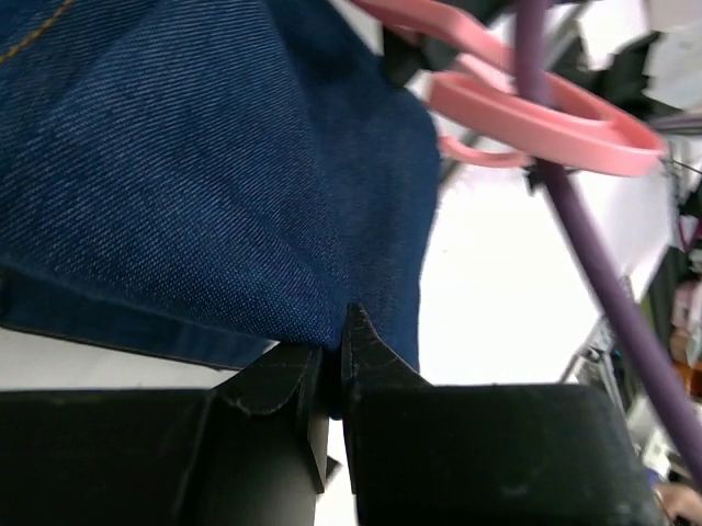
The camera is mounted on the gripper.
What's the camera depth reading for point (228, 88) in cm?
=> Point (228, 88) sits about 13.9 cm away.
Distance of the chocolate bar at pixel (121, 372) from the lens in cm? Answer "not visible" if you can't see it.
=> not visible
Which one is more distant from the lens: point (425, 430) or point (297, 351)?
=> Looks like point (297, 351).
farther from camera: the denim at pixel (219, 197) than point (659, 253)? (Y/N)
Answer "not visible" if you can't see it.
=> N.
